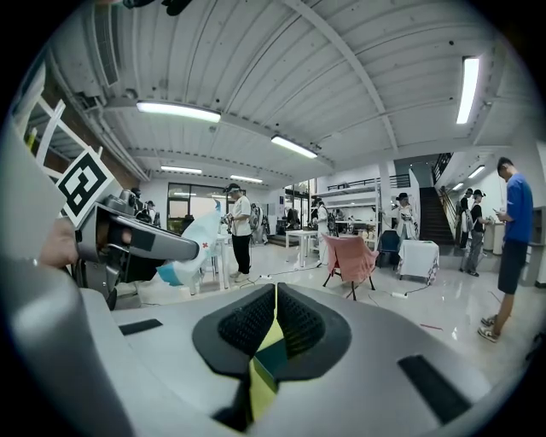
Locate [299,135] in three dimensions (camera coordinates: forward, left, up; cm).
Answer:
(270.2, -53.9, 204.7)

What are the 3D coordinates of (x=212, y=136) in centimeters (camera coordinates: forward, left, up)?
(264.5, 154.8, 207.4)

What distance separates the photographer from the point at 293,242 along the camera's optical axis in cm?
540.2

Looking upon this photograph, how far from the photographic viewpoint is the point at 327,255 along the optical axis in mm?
2992

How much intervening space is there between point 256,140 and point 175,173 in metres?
4.317

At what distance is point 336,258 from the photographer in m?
1.649

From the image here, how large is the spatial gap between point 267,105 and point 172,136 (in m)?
2.451

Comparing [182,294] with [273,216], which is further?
[273,216]

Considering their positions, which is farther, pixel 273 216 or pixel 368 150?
pixel 273 216

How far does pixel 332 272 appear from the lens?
175.9 cm

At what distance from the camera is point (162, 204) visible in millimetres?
4537

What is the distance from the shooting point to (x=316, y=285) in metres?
2.030

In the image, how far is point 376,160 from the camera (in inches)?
116.19

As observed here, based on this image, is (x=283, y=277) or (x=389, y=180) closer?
(x=283, y=277)

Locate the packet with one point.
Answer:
[206,236]

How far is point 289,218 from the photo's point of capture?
569.2 cm

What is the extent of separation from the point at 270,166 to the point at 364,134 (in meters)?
3.135

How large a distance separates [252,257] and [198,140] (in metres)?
3.506
